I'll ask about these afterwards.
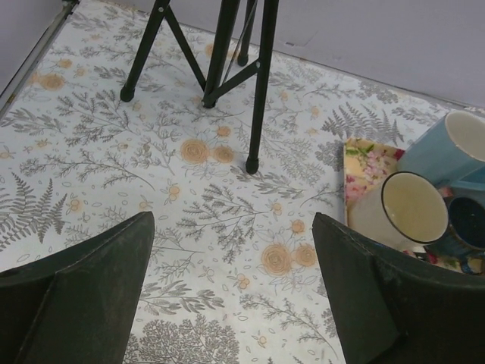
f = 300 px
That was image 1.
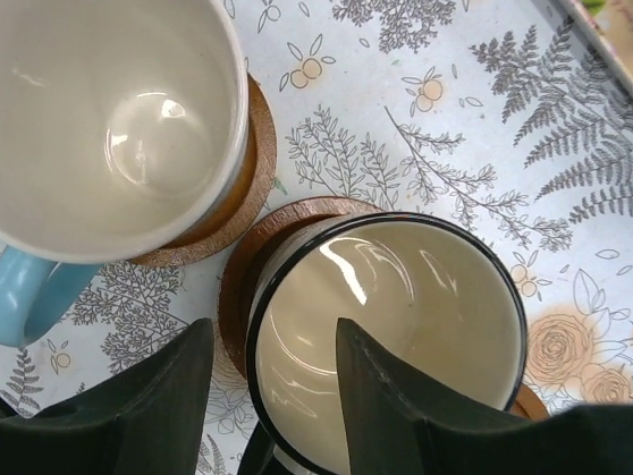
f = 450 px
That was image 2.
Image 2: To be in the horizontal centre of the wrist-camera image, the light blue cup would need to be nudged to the right.
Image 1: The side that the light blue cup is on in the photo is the right.
